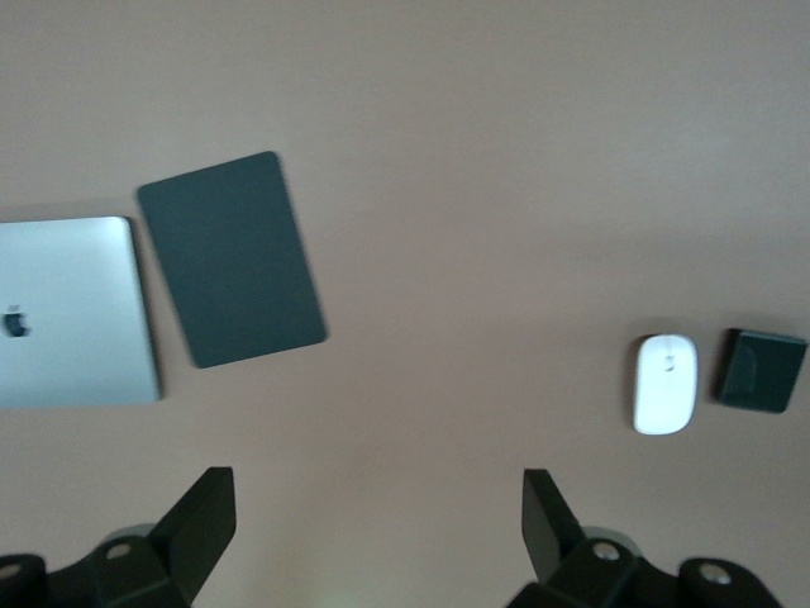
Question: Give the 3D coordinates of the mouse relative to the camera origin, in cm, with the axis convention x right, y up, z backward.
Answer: (26.7, -7.7, -50.9)

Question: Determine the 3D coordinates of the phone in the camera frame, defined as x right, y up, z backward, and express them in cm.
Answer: (36.9, -6.4, -51.3)

